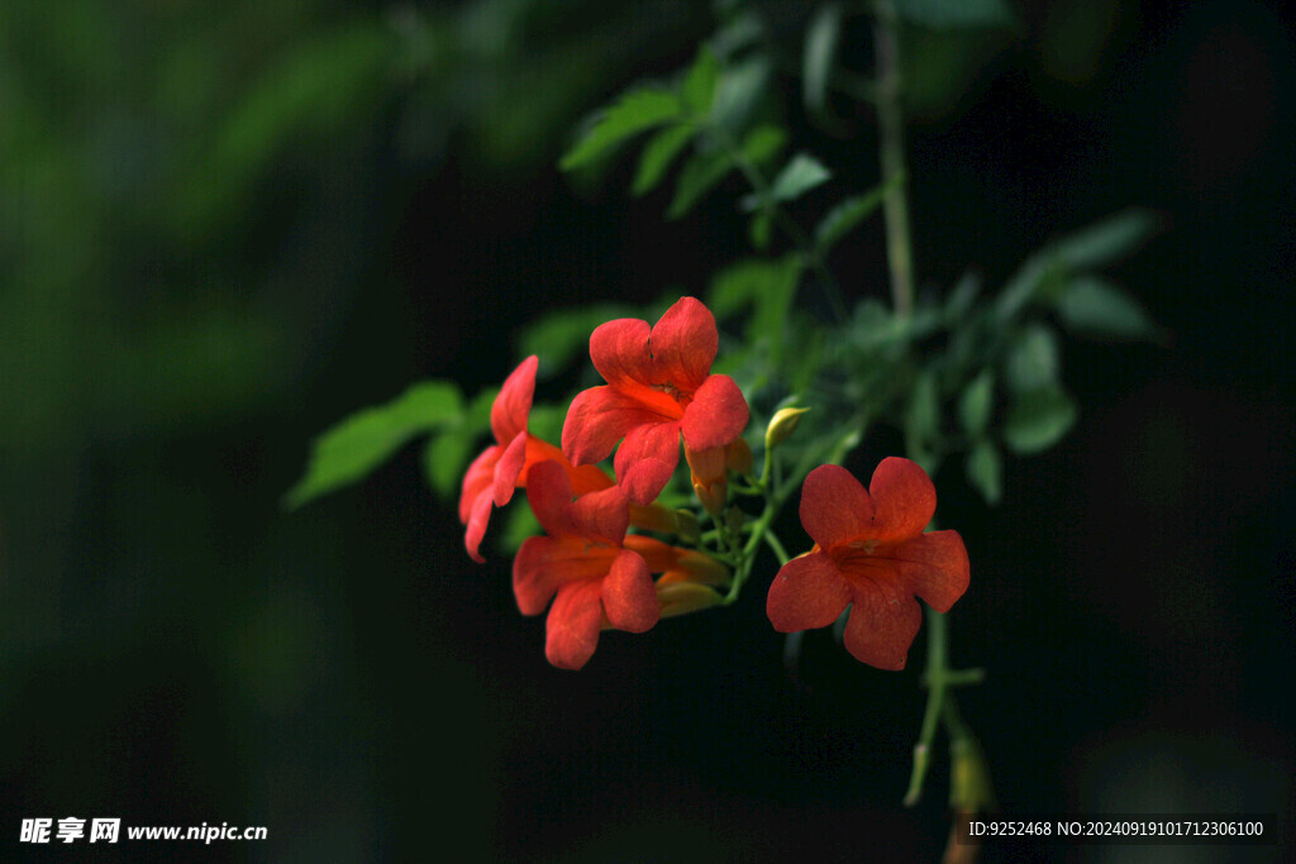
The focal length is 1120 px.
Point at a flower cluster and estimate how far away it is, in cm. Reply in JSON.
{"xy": [715, 448], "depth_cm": 34.2}
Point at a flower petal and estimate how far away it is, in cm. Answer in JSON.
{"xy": [601, 423], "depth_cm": 34.2}
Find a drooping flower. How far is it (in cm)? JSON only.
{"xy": [870, 561], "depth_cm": 34.6}
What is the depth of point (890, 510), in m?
0.33
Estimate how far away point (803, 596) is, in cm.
31.6
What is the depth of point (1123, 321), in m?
0.52
